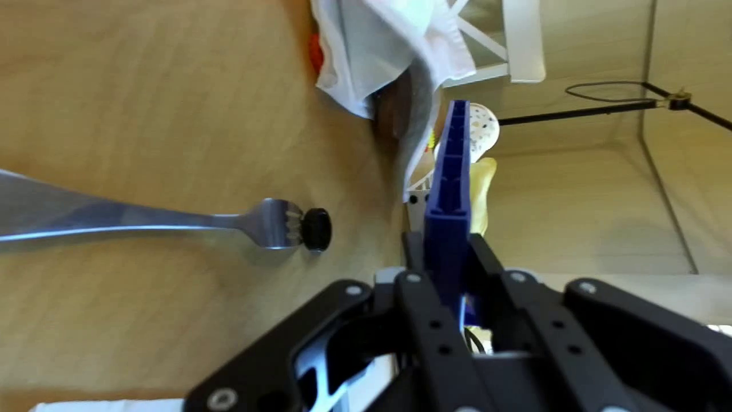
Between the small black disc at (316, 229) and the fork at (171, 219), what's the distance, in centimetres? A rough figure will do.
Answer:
12
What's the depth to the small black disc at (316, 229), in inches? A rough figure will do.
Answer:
11
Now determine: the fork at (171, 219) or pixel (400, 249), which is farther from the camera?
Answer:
pixel (400, 249)
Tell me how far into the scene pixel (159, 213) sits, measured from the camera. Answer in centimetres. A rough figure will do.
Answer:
17
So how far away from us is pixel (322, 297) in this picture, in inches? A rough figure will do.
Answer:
5
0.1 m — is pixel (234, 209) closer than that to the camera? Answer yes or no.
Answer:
no
